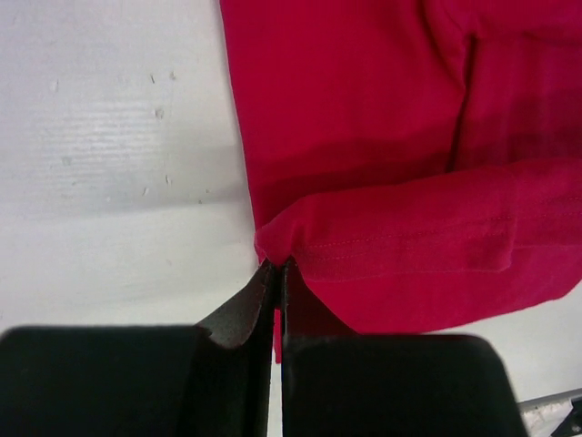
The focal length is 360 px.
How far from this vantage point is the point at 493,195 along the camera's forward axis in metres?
0.153

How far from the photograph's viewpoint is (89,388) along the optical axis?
3.0 cm

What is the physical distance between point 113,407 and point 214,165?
14.1cm

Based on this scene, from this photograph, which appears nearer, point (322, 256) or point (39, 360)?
point (39, 360)

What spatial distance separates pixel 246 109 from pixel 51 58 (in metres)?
0.072

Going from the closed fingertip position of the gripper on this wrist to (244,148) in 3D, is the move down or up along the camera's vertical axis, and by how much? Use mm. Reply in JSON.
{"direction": "up", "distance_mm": 57}

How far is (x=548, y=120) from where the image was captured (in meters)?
0.178

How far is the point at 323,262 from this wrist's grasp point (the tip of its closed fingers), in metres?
0.021

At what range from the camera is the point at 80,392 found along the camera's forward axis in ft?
0.097

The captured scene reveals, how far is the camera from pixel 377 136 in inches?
6.52

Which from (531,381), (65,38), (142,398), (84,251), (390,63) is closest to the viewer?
(142,398)

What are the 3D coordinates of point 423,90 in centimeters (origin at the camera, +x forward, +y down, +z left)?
(15.8, -5.9, -5.7)

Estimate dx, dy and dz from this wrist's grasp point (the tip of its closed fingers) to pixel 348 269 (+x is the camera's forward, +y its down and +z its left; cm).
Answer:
(0.9, -0.3, -3.1)

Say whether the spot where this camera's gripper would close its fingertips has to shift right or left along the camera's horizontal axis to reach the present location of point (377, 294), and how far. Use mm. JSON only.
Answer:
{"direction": "right", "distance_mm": 55}

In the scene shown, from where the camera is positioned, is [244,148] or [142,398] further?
[244,148]

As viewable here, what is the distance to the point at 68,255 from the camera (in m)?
0.170

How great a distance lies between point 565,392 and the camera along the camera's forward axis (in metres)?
0.398

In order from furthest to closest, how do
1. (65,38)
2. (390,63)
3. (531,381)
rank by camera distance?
1. (531,381)
2. (390,63)
3. (65,38)

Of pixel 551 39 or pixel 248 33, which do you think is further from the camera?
pixel 551 39

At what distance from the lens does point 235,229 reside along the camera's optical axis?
18.3cm

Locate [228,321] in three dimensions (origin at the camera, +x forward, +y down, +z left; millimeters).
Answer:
(83, 23, 16)

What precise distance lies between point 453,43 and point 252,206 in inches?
4.43

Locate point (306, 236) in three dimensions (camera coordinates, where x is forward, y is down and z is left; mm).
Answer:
(150, 6, -4)

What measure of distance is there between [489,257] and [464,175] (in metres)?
0.040

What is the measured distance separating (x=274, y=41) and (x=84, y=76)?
0.239 feet

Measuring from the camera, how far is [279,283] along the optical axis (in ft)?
0.391
